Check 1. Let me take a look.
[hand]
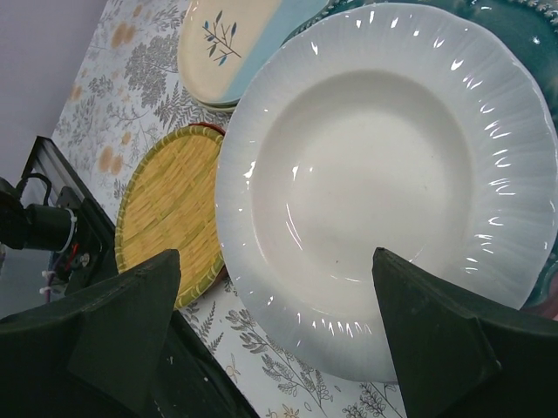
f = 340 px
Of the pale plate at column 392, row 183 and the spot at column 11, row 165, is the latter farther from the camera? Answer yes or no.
Yes.
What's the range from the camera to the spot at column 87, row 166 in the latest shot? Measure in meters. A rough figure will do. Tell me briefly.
Depth: 0.53 meters.
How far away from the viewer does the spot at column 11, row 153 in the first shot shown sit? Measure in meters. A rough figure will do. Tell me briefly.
Around 0.67 meters.
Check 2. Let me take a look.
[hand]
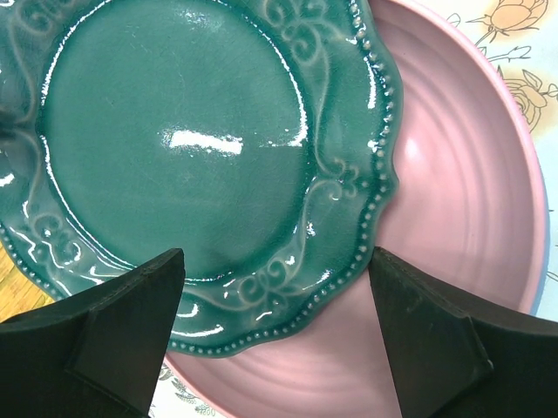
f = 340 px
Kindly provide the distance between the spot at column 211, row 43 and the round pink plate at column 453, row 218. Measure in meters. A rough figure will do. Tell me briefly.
Around 0.13 meters, point to point.
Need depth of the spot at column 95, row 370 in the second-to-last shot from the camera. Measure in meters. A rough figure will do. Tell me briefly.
Somewhere near 0.08 meters.
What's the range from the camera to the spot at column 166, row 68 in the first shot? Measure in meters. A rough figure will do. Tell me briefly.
Depth: 0.44 meters.
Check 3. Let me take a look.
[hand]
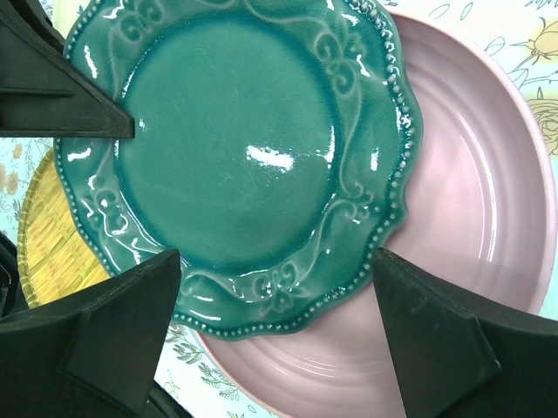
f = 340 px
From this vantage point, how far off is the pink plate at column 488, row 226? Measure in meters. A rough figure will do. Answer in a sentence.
Its depth is about 0.16 meters.
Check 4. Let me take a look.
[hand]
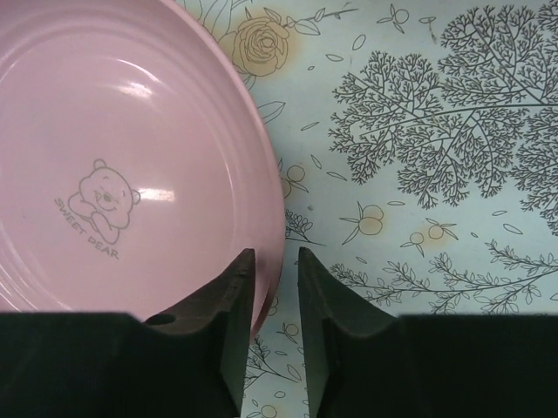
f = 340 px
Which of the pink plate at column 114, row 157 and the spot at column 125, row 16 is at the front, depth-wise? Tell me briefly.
Closer: the spot at column 125, row 16
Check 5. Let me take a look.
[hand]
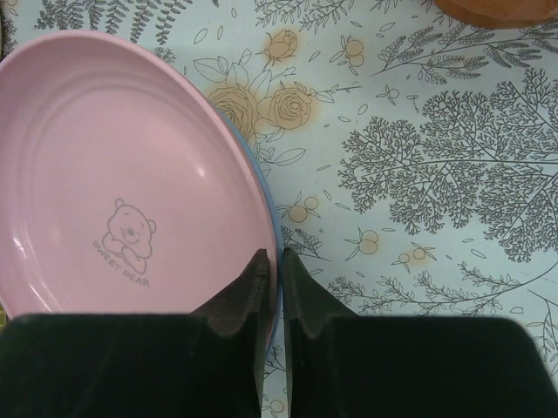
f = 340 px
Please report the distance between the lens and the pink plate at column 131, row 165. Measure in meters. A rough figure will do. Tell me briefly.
Depth: 0.18 meters.
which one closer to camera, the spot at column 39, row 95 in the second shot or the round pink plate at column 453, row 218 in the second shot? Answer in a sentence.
The round pink plate at column 453, row 218 in the second shot sits closer.
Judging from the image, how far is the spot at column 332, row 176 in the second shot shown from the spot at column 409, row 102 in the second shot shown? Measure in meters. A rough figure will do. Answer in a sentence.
It comes to 0.05 meters.
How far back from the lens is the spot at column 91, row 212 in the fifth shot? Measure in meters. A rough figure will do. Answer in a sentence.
The camera is 0.19 meters from the spot at column 91, row 212 in the fifth shot.
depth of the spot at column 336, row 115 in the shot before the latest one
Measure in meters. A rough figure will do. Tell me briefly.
Approximately 0.16 meters.
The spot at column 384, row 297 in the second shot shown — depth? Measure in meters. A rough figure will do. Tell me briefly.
Around 0.13 meters.
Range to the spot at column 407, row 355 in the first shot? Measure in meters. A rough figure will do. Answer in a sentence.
I'd say 0.11 meters.
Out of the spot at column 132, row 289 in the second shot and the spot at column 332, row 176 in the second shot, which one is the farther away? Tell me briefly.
The spot at column 332, row 176 in the second shot.
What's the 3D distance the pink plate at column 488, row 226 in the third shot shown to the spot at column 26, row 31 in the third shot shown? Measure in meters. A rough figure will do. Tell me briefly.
Straight line: 0.25 meters.
